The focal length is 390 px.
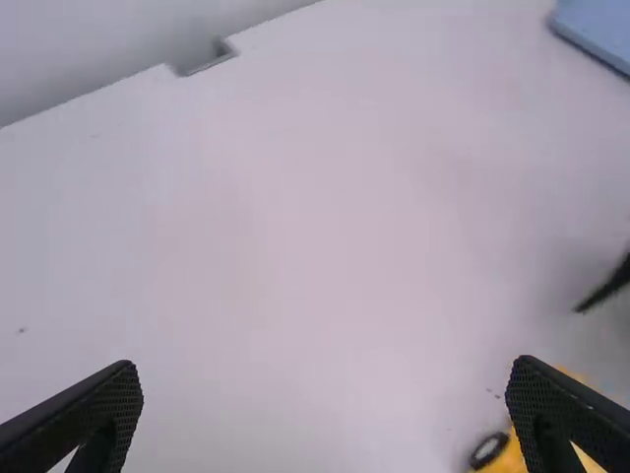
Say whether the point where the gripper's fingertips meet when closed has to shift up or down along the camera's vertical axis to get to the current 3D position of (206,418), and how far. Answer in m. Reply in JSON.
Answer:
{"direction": "down", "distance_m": 0.072}

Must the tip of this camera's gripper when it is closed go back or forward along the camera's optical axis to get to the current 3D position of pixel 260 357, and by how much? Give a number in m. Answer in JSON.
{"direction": "forward", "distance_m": 0.152}

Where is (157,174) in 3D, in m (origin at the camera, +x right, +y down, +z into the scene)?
(-0.136, -0.053, 0.312)

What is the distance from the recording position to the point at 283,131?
344mm

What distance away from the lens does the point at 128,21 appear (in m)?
0.353

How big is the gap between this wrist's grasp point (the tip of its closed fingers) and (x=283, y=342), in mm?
164

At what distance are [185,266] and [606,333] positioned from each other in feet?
0.998

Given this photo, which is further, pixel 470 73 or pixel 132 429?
pixel 470 73

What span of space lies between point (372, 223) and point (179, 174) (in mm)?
161

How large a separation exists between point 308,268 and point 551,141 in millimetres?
267

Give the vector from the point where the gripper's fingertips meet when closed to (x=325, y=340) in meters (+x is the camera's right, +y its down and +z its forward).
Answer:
(0.001, 0.032, 0.161)

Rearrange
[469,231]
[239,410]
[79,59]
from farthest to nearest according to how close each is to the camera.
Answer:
[79,59], [469,231], [239,410]

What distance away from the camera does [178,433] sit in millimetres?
223

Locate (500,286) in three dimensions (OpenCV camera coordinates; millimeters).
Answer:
(131, 34, 284)

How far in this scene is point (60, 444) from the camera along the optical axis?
0.067 m

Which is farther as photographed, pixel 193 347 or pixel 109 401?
pixel 193 347

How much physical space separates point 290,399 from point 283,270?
8.7cm

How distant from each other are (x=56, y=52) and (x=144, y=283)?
0.231 meters

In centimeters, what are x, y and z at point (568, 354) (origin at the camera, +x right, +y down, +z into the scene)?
(16.8, 7.8, 26.2)

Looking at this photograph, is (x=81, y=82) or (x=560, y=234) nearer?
(x=560, y=234)

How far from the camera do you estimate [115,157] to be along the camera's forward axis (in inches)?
12.51

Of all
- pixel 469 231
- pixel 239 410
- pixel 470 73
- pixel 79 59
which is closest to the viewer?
pixel 239 410

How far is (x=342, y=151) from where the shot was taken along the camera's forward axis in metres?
0.337

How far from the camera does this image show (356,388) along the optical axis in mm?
242

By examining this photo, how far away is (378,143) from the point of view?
34.5 cm

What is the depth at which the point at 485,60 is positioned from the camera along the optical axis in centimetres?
41.5

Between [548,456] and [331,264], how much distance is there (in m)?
0.209
